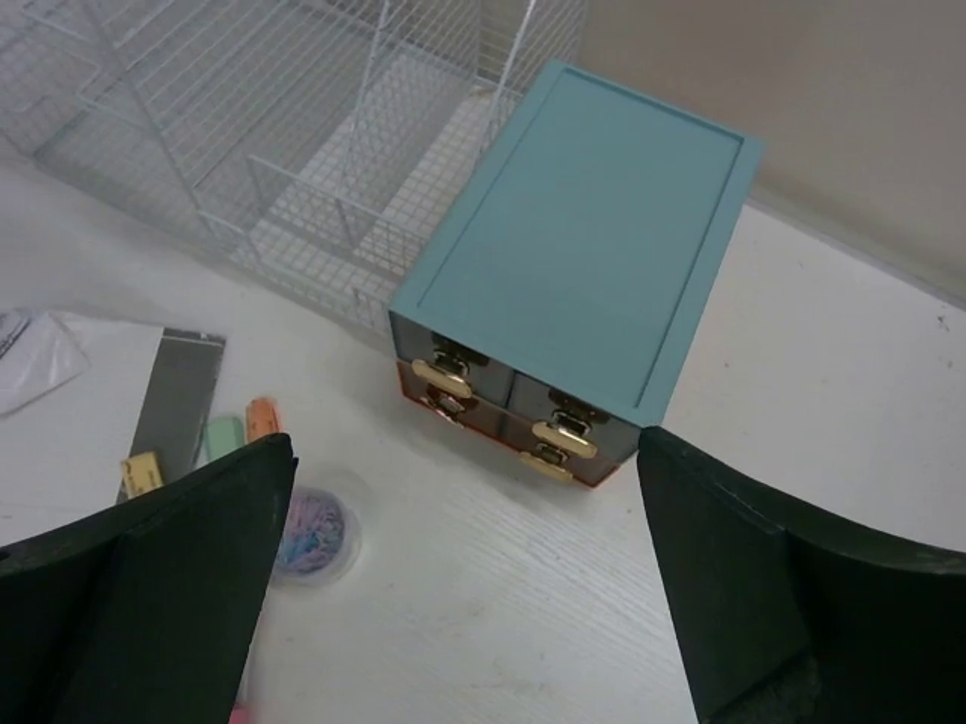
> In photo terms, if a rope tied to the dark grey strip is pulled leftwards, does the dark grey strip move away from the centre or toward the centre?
Away from the centre
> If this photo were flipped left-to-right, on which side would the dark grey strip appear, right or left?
Right
